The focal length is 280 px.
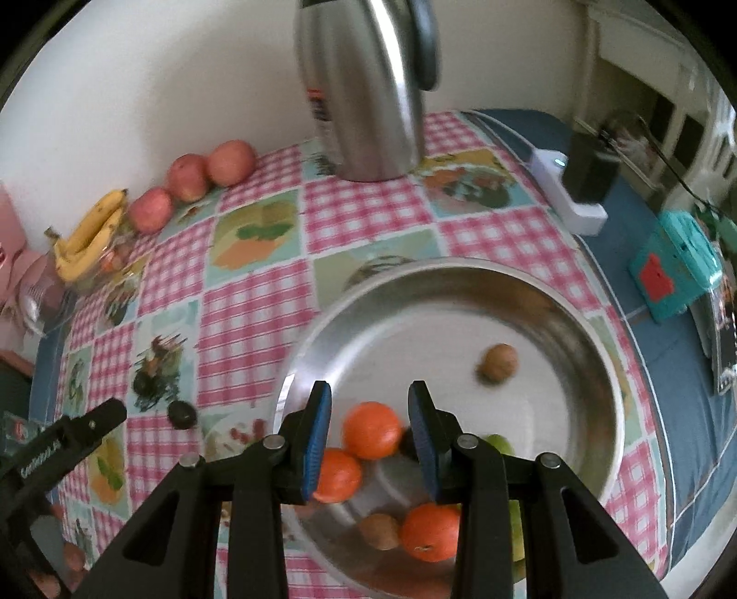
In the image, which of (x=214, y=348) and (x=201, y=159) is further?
(x=201, y=159)

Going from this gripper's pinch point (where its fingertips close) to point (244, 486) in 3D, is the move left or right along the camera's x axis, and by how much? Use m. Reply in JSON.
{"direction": "left", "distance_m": 0.032}

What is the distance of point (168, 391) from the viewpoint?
0.715 feet

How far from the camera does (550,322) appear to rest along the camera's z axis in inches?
6.65

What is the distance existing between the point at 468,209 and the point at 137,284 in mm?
424

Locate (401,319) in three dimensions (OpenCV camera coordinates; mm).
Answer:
(25, 2, 204)

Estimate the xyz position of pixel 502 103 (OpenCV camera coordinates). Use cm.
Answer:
(23.2, -36.7, 34.0)

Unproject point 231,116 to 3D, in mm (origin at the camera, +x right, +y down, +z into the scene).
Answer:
(-201, -297, 304)

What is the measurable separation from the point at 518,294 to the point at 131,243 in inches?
21.51

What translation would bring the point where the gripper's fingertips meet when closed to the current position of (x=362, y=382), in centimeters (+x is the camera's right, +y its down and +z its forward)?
(-0.5, 0.9, 6.6)

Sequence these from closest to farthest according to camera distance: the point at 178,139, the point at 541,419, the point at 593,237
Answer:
1. the point at 541,419
2. the point at 593,237
3. the point at 178,139

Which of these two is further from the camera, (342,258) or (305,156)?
(305,156)

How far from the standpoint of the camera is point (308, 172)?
32.2cm

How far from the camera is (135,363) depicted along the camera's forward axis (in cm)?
24.1

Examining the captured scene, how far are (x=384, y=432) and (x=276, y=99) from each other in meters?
0.433

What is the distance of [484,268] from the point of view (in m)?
0.182

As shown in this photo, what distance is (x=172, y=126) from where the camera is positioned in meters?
0.276

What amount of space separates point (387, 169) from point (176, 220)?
1.067ft

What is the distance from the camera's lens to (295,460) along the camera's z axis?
2.81 inches

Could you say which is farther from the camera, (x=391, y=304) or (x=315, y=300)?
(x=315, y=300)

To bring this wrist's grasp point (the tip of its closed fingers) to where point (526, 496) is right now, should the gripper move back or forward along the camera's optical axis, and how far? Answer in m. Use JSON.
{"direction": "back", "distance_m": 0.069}

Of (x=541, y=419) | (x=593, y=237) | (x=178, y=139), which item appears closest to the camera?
(x=541, y=419)

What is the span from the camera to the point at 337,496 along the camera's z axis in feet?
0.460

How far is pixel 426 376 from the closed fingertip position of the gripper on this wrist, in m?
0.073

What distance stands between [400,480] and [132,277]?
0.427m

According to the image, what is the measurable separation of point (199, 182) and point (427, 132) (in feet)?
1.102

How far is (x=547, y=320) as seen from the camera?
0.170 m
